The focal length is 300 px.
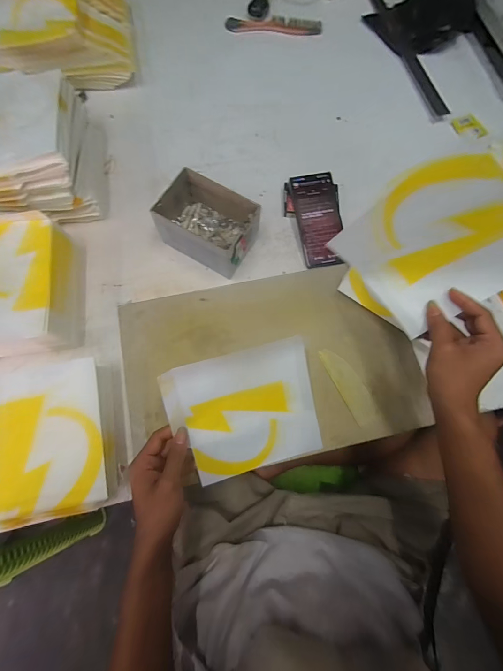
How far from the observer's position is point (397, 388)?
0.458 metres

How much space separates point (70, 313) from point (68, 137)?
0.867ft

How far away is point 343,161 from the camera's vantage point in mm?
602

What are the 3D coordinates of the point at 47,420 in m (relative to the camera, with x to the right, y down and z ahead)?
(-0.257, 0.107, 0.380)

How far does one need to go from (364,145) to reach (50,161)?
1.836ft

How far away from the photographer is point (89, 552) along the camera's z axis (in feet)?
3.172

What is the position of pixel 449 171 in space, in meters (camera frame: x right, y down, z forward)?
(0.183, -0.151, 0.279)

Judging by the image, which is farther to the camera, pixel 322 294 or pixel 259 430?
pixel 322 294

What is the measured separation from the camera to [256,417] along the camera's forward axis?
1.340ft

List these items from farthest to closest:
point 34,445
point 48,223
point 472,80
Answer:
point 472,80, point 48,223, point 34,445

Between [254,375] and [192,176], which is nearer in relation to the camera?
[254,375]

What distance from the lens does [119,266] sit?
0.510 m

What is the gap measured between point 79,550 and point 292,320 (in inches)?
41.81

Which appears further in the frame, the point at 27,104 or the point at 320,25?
the point at 320,25

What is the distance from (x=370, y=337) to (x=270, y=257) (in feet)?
0.697

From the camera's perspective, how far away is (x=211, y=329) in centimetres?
47.8

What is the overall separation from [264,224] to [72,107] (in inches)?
13.88

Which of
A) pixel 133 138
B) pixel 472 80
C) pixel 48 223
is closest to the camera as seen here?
pixel 48 223

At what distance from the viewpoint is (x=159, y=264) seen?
1.673 feet

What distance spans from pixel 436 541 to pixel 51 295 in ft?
2.209

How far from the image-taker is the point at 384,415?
446 millimetres

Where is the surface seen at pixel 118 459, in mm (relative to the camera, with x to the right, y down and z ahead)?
(-184, 172, 417)

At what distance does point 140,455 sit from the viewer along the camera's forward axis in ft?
1.187
